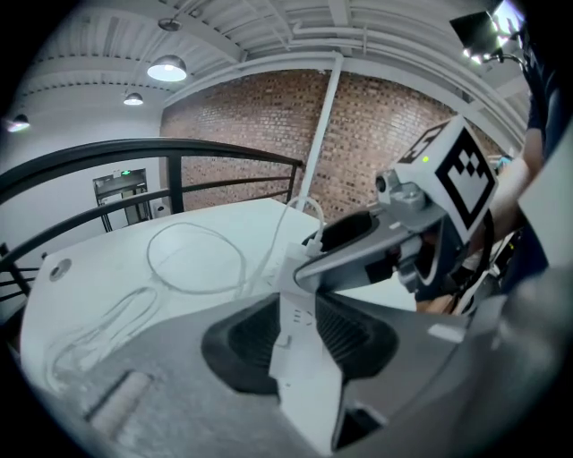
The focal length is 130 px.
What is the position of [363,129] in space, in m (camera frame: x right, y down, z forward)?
(0.846, -1.160, 1.281)

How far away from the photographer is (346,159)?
4.881ft

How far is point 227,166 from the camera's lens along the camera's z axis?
7.155 feet

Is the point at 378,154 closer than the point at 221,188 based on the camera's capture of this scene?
Yes

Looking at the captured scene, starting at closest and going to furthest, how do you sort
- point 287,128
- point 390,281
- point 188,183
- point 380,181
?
1. point 380,181
2. point 390,281
3. point 287,128
4. point 188,183

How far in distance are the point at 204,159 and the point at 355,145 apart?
2787 millimetres

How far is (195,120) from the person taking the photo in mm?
2122

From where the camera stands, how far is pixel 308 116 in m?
1.455

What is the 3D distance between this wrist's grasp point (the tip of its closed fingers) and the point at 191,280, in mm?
170

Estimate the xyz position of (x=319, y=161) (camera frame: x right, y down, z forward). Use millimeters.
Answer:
(356, -847, 1625)

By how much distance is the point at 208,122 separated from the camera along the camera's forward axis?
2.031 meters

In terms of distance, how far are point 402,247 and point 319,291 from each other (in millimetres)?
77

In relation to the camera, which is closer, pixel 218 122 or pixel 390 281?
pixel 390 281

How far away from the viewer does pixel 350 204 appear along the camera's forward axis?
1659 millimetres

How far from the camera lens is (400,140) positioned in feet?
3.780

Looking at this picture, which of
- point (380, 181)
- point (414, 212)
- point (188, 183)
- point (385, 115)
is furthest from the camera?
point (188, 183)

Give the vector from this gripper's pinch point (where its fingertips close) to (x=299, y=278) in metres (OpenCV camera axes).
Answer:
(-0.001, -0.007, 0.006)

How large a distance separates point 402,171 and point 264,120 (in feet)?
7.399

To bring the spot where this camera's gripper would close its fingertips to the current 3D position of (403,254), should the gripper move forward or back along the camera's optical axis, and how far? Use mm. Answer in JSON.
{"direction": "back", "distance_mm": 29}

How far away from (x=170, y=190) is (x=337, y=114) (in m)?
1.847

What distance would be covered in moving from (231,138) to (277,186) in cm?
123.8

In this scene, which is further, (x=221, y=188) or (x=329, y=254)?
(x=221, y=188)

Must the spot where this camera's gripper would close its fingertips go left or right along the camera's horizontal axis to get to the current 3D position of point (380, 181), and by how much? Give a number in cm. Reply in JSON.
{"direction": "right", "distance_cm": 7.9}

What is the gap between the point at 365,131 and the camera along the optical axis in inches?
50.30

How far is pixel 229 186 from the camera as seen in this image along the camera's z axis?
7.548 ft

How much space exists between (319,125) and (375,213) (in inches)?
67.41

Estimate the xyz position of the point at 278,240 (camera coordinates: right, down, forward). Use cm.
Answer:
(-3.1, 3.3, 32.0)
